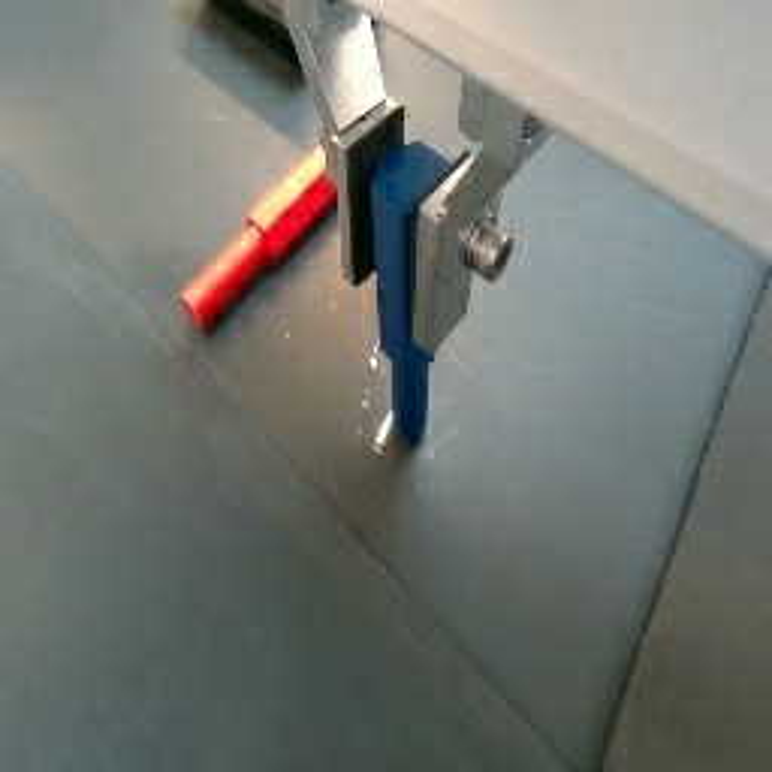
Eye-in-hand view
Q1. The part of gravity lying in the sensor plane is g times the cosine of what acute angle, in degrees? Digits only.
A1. 60

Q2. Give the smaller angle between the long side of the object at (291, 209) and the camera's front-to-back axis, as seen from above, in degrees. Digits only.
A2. 38

